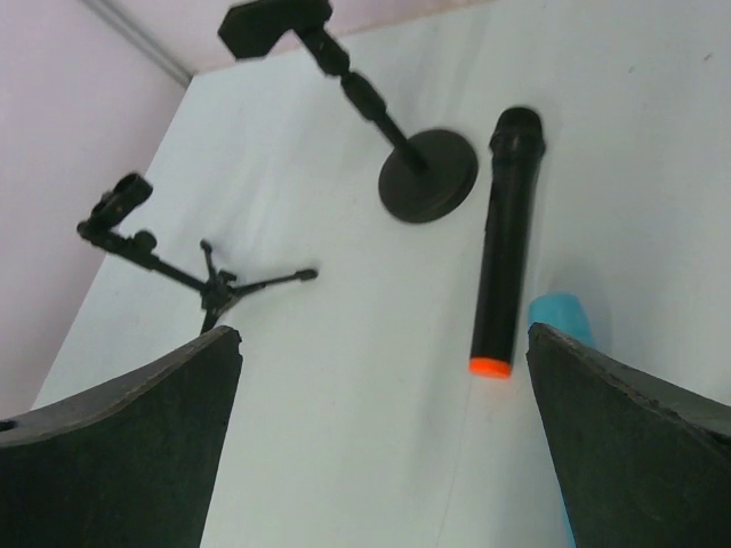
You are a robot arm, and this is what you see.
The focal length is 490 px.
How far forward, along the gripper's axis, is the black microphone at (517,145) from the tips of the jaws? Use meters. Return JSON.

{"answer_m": 0.274}

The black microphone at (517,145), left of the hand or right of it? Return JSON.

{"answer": "right"}

